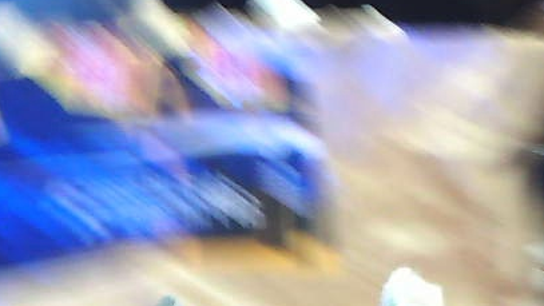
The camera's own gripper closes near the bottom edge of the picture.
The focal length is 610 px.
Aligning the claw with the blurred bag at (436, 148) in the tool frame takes 0.067 metres to the right and 0.163 metres down.
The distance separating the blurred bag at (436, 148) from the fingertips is 0.297 metres.
